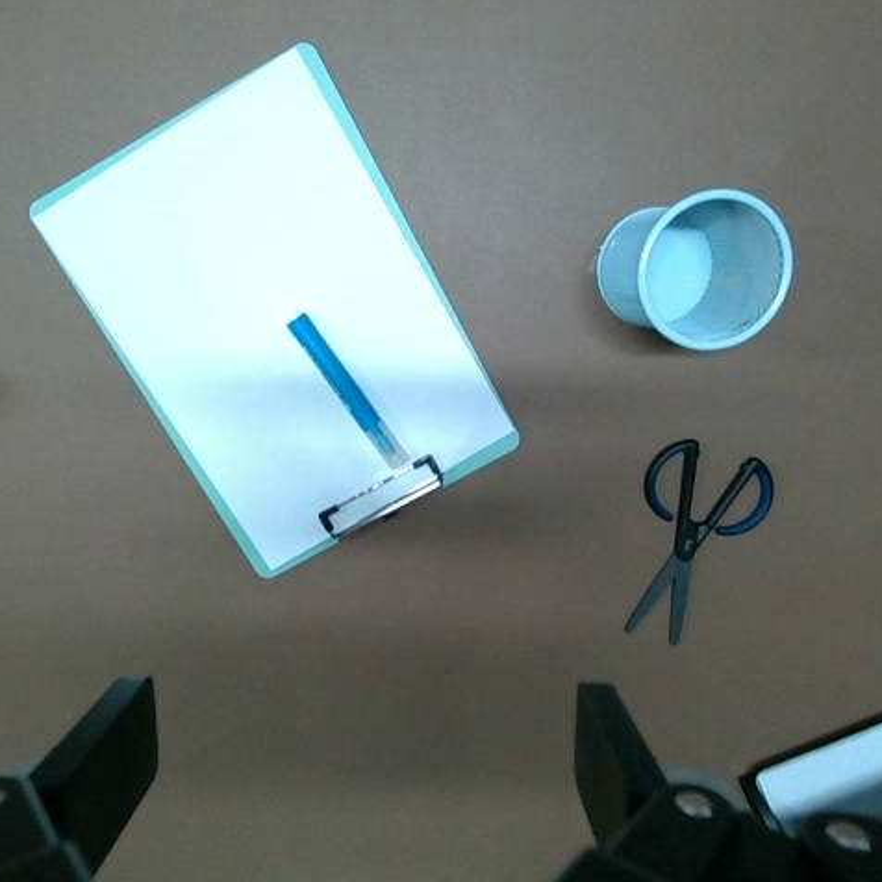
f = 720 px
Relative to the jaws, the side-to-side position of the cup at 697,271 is 20.7 centimetres right.
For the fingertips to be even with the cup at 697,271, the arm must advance 35.0 centimetres.
